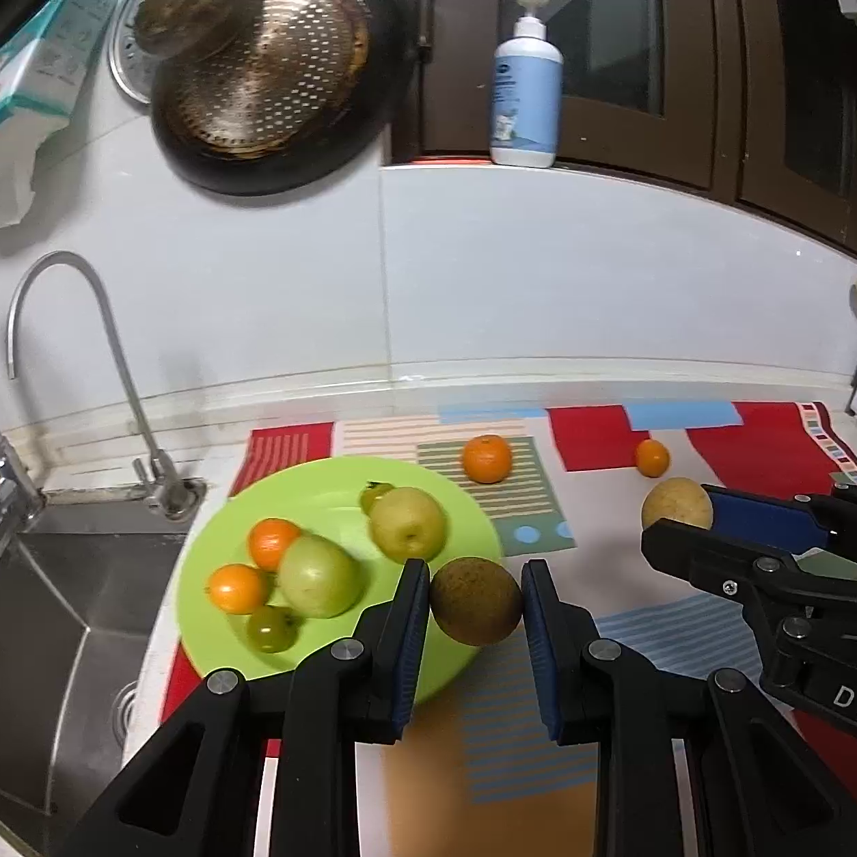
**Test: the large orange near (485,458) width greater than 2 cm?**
yes

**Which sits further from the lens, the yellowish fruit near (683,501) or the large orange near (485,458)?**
the large orange

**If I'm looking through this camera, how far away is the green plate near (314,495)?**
31.1 cm

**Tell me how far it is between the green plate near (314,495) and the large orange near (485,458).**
13.8 cm

